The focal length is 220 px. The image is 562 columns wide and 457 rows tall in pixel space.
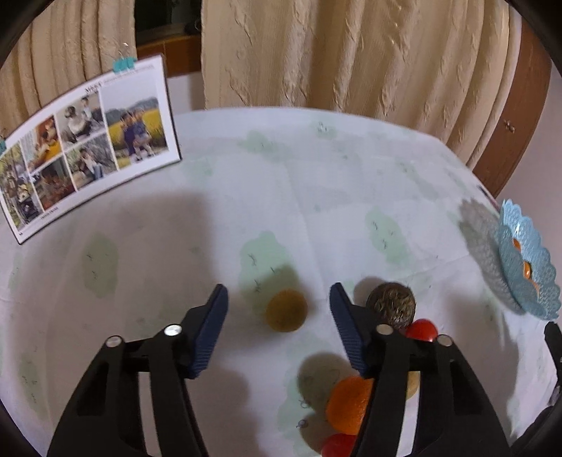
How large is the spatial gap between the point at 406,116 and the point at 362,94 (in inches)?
9.18

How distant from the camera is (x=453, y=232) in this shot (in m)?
0.209

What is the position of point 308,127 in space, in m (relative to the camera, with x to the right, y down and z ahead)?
(0.047, -0.168, 0.317)

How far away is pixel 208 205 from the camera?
20.0 centimetres

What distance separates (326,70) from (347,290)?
55.7 cm

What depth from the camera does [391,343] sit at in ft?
0.211

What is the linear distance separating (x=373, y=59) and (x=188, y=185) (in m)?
0.611

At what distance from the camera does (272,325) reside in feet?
0.414

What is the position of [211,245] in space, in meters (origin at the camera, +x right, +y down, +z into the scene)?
(-0.056, 0.011, 0.172)

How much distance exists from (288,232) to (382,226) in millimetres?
98

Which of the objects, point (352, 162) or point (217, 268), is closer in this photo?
point (217, 268)

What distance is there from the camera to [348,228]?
196 mm

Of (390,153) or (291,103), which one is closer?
(390,153)

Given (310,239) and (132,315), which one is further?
(310,239)

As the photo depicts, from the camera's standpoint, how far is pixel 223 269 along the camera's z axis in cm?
16.0

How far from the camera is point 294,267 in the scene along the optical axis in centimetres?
16.7

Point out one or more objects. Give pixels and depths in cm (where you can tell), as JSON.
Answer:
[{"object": "photo collage card", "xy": [87, 140]}, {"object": "dark brown fruit", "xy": [392, 308], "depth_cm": 12.9}, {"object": "red tomato", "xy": [421, 329], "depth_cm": 11.7}, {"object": "pale fruit", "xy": [413, 385], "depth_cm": 9.2}, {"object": "small yellow-brown fruit", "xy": [286, 310], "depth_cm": 12.4}]

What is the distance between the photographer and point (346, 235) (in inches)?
7.52
